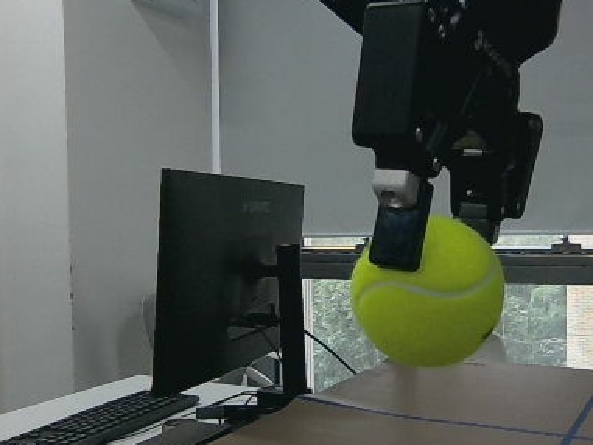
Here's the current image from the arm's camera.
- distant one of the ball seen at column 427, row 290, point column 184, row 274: point column 184, row 274
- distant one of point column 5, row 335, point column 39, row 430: point column 5, row 335
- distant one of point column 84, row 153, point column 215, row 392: point column 84, row 153
